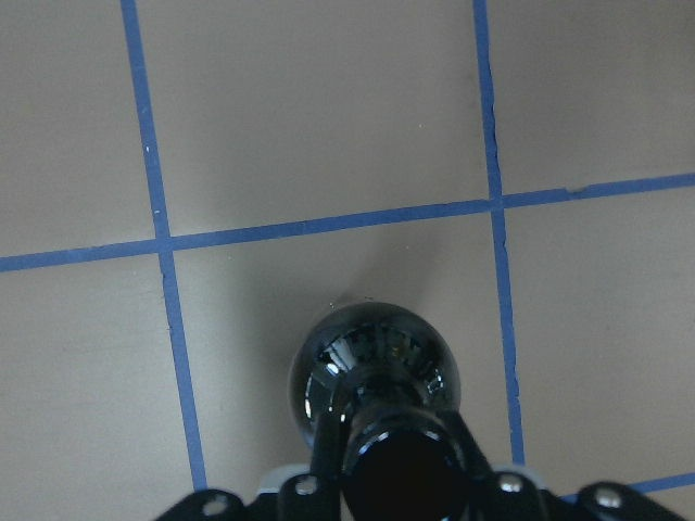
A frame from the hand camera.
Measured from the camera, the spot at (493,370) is 15.1 inches away.
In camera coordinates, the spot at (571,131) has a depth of 14.7 inches.
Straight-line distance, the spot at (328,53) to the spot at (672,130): 10.4 inches.
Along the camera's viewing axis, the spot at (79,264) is 13.9 inches out.
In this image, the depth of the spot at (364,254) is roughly 14.5 inches.
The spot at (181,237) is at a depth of 14.0 inches.
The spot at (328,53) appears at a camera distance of 13.9 inches.
